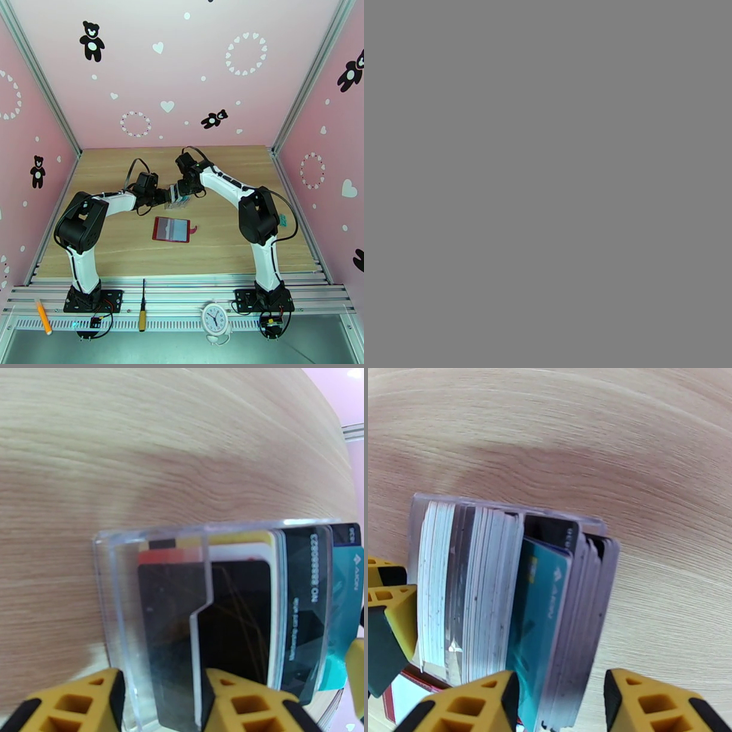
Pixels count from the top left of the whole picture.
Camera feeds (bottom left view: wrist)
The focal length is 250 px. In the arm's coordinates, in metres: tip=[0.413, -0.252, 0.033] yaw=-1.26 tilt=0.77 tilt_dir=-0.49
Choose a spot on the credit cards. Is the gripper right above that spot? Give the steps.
Credit cards: pixel (242, 607)
Where the gripper would land: (139, 664)
Offset right in the picture ≈ 0.017 m
Offset up in the picture ≈ 0.030 m
Picture right, in the arm's axes = (cos(yaw), sin(yaw)) = (cos(-1.26), sin(-1.26)) = (0.306, -0.952)
Picture up, in the arm's axes = (-sin(yaw), cos(yaw)) = (0.952, 0.306)
Move = offset right × picture right + offset up × picture up = 0.017 × (0.306, -0.952) + 0.030 × (0.952, 0.306) = (0.034, -0.007) m
Target = tip + move = (0.413, -0.252) + (0.034, -0.007) = (0.447, -0.259) m
Distance to move = √(0.034² + (-0.007)²) = 0.035 m
Lined up (within 0.02 m)? 0.035 ≥ 0.02, so no
